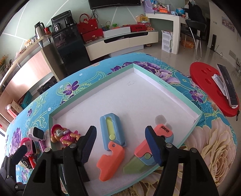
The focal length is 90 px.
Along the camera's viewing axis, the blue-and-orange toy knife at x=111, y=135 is 155 mm out.
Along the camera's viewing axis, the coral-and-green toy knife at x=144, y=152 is 127 mm out.
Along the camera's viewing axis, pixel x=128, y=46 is 1243 mm out.
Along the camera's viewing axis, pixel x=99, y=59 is 1326 mm out.
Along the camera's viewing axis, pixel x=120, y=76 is 264 mm out.
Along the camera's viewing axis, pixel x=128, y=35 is 1119 mm out.
